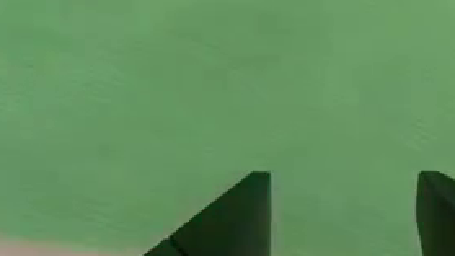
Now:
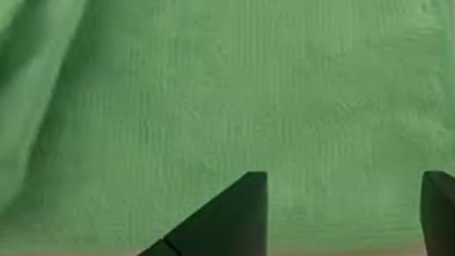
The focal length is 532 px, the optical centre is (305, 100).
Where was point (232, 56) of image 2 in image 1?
[77, 11]
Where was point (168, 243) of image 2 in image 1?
on the gripper
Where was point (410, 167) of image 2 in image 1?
hidden
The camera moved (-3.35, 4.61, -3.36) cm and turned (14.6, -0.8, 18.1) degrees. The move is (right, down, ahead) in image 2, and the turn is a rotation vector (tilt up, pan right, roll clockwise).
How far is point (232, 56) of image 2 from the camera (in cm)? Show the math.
In image 1: (77, 11)
Lens distortion: small
Without the rotation = (77, 11) rotated by (-14.6, 0.8, -18.1) degrees = (89, 220)
Disparity in y = 220 - 56 = 164 px
Pixels from centre = 220 - 100 = 120 px
Depth = (focal length × move down - pixels from centre × move ahead) / disparity = (532 × 4.61 - 120 × (-3.36)) / 164 = (2452.52 - (-403.2)) / 164 = 2855.72 / 164 = 17.4 cm
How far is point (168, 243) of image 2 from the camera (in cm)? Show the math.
In image 1: it moves with the camera, so can't triangulate
Depth by eye ≈ 7.2 cm
